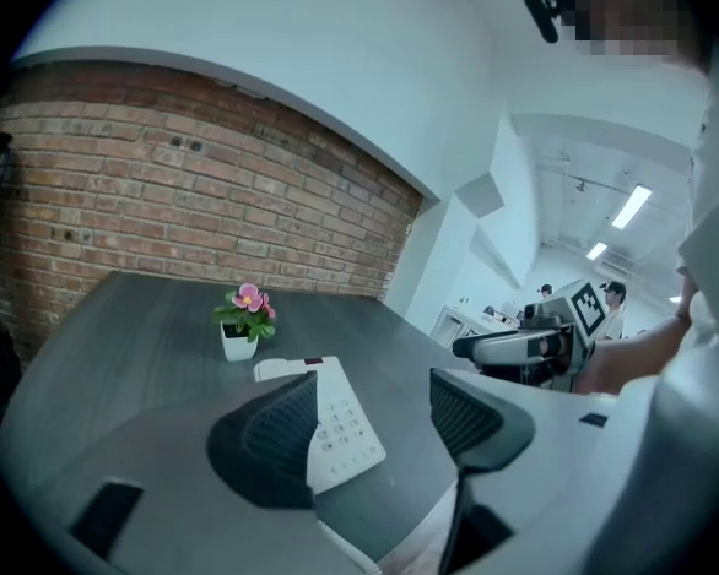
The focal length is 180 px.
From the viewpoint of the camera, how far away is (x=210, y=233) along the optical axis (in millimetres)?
527

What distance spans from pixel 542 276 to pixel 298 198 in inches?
221.85

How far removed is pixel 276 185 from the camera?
586 mm

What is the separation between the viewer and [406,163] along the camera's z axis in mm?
680

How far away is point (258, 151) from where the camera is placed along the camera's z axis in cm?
50.0

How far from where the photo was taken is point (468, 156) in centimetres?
75.2

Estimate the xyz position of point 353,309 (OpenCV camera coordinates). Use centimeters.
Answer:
(-2.5, 9.9, 82.6)

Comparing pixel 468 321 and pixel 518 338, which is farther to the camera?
pixel 468 321

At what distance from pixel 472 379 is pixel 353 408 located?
0.281 meters

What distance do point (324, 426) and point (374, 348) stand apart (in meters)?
0.358

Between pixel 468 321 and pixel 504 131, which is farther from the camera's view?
pixel 468 321

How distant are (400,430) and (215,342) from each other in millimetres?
438

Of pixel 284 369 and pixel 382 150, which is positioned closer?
pixel 284 369

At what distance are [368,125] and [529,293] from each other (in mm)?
5385

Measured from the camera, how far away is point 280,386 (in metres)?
0.072

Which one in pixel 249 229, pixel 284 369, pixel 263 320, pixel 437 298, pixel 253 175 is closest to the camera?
pixel 284 369

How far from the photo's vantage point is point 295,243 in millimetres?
717

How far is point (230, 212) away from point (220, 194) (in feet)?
0.231

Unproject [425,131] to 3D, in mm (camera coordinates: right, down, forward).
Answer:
(288, -705, 651)

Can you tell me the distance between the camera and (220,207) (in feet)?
1.688

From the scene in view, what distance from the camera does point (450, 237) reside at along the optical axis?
3.205ft

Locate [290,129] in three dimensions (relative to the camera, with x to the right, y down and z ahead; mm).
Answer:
(-255, -558, 515)

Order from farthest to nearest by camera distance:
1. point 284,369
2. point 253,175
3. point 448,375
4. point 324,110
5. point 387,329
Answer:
point 387,329 > point 253,175 > point 324,110 > point 284,369 > point 448,375
